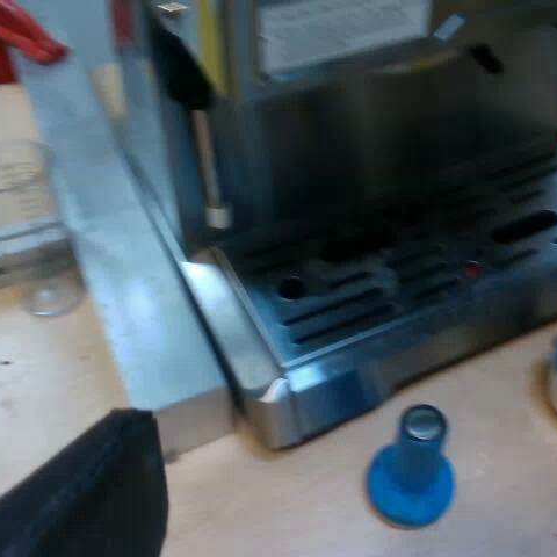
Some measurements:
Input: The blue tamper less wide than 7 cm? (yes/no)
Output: Yes
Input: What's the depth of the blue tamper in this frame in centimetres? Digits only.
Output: 37.0
